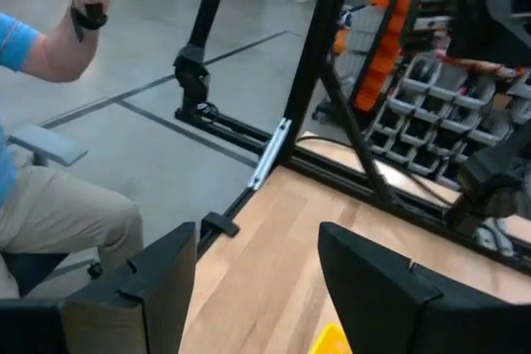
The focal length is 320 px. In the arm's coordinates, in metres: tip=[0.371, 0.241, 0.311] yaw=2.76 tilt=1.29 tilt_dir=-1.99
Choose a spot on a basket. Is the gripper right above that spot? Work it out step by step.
Basket: pixel (333, 342)
Going straight down, the gripper lands: below the image
Error right in the image: about 0.145 m
Error up in the image: about 0.103 m
Image right, in the arm's axes = (cos(yaw), sin(yaw)) = (cos(2.76), sin(2.76)) = (-0.928, 0.372)
Image up, in the arm's axes = (-sin(yaw), cos(yaw)) = (-0.372, -0.928)
Move = error right * image right + error up * image up = 0.145 * (-0.928, 0.372) + 0.103 * (-0.372, -0.928) = (-0.173, -0.042) m
Goal = tip + move = (0.371, 0.241) + (-0.173, -0.042) = (0.198, 0.199) m
Distance to move = sqrt((-0.173)^2 + (-0.042)^2) = 0.178 m
Lined up (within 0.02 m)? 0.178 >= 0.02, so no
